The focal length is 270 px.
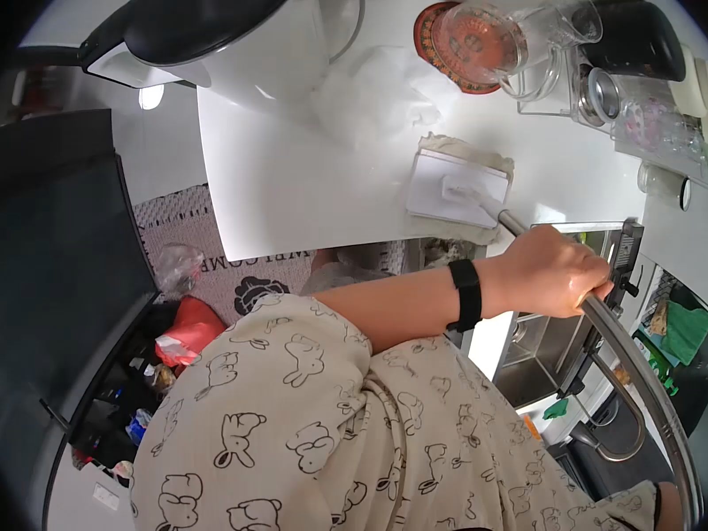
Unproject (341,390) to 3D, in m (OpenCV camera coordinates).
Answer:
(-0.007, 0.064, 0.129)

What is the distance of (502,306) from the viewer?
216 mm

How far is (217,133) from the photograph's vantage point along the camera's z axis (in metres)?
0.314

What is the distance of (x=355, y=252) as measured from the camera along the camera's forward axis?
4.085 feet

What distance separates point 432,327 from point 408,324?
0.88 inches

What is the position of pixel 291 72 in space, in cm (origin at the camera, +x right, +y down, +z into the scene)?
(-8.5, -25.4, 28.5)

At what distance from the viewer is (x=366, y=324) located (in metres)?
0.232

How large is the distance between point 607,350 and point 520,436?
0.792 meters

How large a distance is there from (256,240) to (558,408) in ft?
4.064

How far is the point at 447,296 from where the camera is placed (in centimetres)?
23.8

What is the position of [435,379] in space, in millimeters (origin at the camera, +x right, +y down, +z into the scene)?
(63, 89, 193)

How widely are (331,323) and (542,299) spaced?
0.173 metres

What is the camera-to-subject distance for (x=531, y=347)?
860mm

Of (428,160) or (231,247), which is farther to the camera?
(231,247)

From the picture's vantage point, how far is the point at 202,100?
0.293 m

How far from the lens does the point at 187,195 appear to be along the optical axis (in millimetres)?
1092

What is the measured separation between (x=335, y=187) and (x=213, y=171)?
0.182 metres

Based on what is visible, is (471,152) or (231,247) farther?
(231,247)

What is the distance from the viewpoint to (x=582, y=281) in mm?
155

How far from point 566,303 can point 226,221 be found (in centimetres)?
43.2
